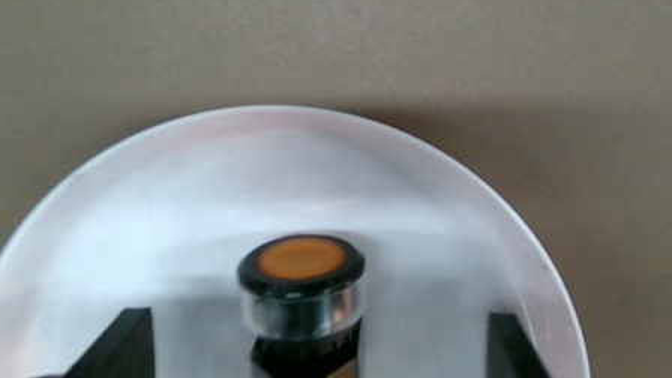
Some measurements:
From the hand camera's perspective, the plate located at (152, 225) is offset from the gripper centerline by 2.4 cm up.
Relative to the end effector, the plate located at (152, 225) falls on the left.
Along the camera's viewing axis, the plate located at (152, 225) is 17.9 cm out.
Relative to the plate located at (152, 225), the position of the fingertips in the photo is lower.
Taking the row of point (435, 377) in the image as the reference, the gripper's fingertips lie above it.
